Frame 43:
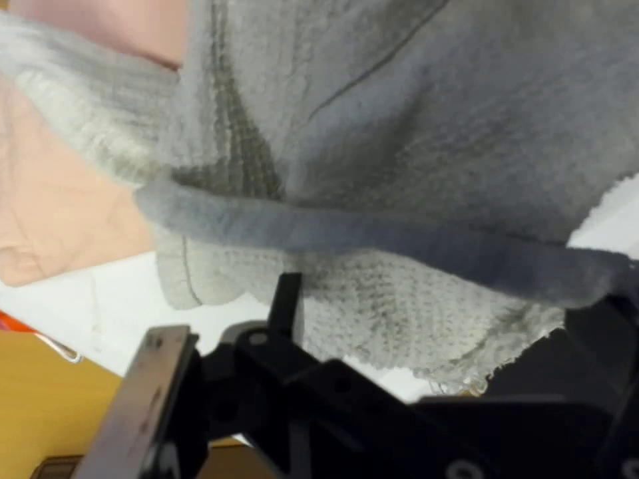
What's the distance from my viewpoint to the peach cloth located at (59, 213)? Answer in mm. 244 mm
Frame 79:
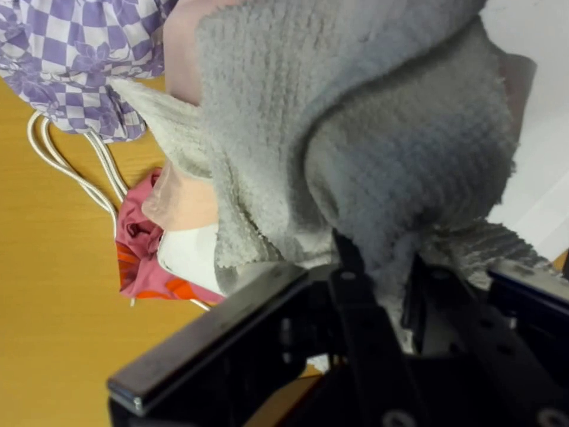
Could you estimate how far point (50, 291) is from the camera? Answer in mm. 615 mm
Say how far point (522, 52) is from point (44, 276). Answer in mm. 608 mm
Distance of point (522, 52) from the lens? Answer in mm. 245 mm
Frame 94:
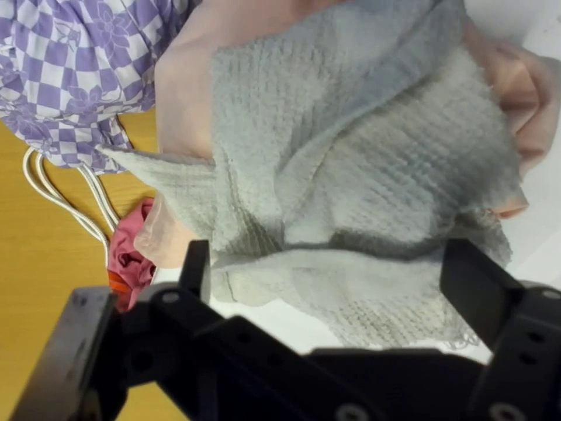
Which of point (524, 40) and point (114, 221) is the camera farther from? point (114, 221)
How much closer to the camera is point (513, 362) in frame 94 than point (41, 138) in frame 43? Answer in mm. 142 mm
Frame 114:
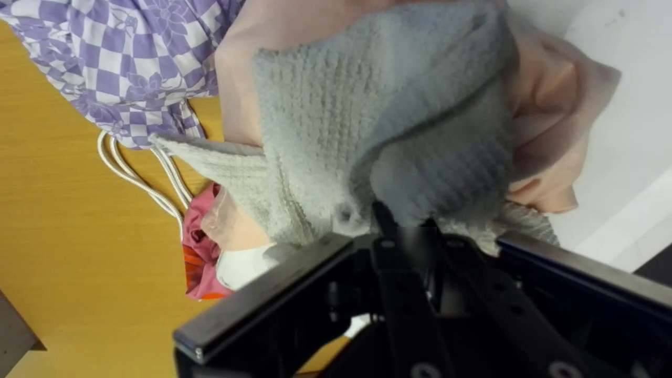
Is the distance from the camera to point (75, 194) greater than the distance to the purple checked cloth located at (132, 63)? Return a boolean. true
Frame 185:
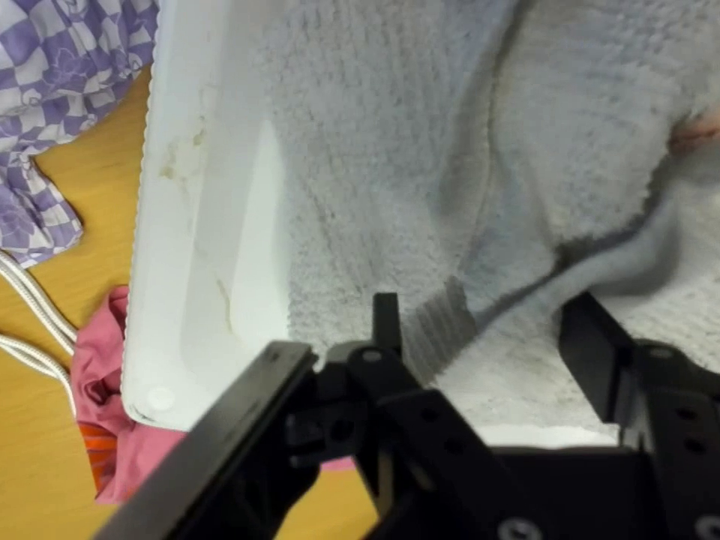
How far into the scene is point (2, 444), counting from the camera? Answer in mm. 450 mm
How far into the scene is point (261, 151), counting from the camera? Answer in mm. 221 mm
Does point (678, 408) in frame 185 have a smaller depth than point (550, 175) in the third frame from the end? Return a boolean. true
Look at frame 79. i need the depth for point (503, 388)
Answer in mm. 76 mm
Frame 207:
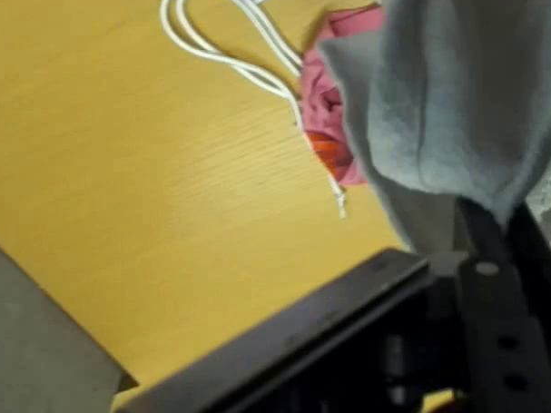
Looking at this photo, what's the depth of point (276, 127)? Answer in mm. 632 mm
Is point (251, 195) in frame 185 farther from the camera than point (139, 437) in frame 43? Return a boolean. true
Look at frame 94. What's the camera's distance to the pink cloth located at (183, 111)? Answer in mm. 251 mm
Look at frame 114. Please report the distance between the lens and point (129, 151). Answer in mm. 453 mm
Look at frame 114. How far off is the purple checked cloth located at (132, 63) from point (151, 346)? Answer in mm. 565 mm
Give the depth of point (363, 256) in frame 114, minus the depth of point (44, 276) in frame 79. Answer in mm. -475 mm
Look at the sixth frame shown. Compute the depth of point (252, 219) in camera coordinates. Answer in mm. 704 mm
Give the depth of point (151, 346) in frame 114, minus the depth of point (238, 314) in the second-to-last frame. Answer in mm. 413 mm
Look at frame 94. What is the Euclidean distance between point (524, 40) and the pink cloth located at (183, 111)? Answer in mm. 186 mm
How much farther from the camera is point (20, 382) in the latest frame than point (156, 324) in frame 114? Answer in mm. 110 mm
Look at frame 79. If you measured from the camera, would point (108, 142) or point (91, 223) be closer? point (108, 142)
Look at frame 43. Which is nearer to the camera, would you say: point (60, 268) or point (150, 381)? point (150, 381)
